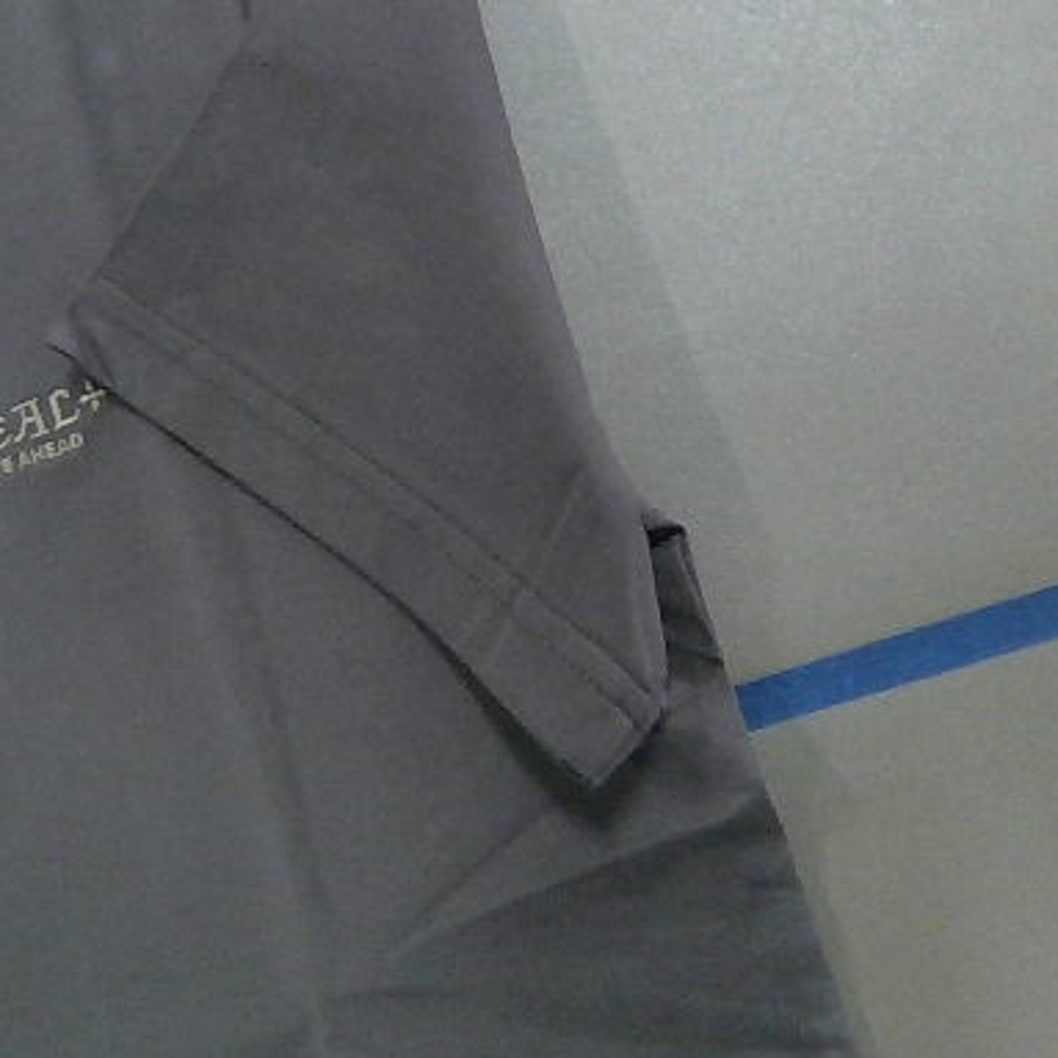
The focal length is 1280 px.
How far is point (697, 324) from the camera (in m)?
0.282
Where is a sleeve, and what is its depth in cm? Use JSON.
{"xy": [319, 299], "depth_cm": 30.5}
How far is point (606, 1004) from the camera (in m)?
0.265
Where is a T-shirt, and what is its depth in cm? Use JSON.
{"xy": [136, 656], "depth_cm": 30.3}
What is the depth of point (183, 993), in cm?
28.8
